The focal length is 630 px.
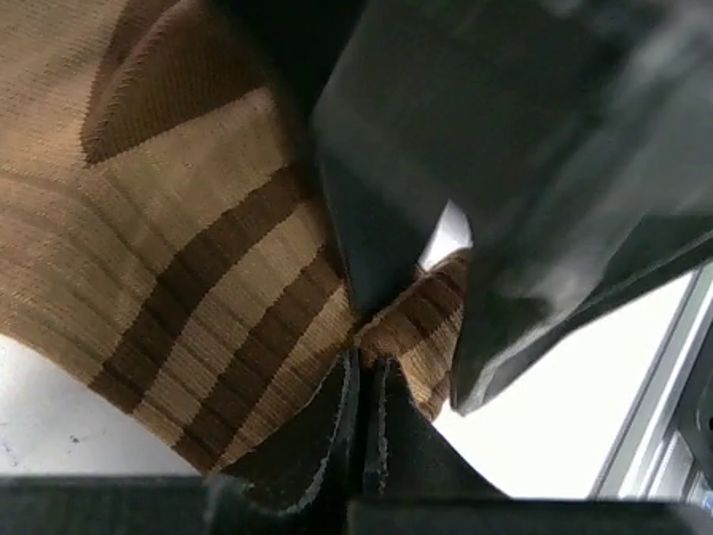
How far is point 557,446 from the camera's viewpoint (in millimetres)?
219

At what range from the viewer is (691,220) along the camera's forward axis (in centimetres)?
10.1

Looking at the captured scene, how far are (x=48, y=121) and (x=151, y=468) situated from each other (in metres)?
0.07

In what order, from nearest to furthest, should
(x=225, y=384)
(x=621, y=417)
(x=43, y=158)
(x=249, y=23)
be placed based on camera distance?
(x=249, y=23) → (x=43, y=158) → (x=225, y=384) → (x=621, y=417)

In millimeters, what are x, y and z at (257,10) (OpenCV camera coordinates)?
(-13, -35, 87)

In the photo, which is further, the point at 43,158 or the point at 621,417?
the point at 621,417

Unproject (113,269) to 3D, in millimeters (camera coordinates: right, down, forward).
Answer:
(-47, 1, 125)

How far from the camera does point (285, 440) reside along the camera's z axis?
93 millimetres

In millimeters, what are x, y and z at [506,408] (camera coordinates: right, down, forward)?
(50, 47, 204)

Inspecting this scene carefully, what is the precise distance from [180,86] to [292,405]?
0.07 m

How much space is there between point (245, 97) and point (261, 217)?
0.087 ft

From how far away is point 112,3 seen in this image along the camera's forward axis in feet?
0.42

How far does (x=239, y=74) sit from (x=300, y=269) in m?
0.05

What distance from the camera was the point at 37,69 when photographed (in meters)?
0.12

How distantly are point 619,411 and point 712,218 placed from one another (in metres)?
0.17

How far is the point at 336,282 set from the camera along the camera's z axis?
0.517 ft

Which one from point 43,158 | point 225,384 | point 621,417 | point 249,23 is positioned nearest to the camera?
point 249,23

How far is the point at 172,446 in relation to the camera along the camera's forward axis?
0.13 m

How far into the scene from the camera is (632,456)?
24.6 centimetres

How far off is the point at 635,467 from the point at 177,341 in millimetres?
201

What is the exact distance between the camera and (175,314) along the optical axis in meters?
0.13

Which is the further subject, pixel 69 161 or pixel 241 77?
pixel 241 77

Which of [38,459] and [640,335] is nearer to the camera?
[38,459]
